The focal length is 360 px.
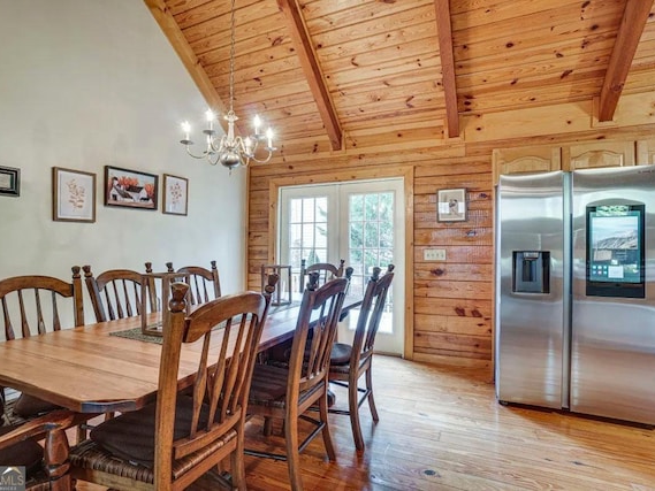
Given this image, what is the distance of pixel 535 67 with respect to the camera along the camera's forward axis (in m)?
3.08

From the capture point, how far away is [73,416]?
3.50 ft

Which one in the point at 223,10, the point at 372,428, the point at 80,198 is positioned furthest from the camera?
the point at 223,10

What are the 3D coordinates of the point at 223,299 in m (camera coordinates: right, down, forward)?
(-0.31, 0.16, 1.09)

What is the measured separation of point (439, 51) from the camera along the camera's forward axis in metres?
3.07

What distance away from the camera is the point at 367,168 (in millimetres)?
3973

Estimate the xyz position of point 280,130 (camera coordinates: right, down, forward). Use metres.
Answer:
(-0.56, -1.35, 4.22)

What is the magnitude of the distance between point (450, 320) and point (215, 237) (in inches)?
106

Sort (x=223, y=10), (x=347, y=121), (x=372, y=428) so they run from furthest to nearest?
(x=347, y=121) → (x=223, y=10) → (x=372, y=428)

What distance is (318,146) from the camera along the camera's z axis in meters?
4.19

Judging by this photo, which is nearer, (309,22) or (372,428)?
(372,428)

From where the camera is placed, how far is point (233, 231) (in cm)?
440

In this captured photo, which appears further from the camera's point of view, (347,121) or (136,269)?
(347,121)

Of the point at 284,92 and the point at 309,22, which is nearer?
the point at 309,22

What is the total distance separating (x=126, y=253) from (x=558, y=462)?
11.2ft

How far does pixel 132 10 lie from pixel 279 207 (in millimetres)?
2343

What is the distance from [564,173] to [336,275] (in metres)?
1.82

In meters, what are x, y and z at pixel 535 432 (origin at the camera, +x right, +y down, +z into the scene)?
(1.31, 1.18, 2.31)

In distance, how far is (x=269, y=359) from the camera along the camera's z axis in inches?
100

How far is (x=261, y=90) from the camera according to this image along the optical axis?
387 cm

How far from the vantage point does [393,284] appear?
12.7 feet

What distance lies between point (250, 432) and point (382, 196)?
2634mm

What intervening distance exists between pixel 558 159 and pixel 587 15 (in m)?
1.03
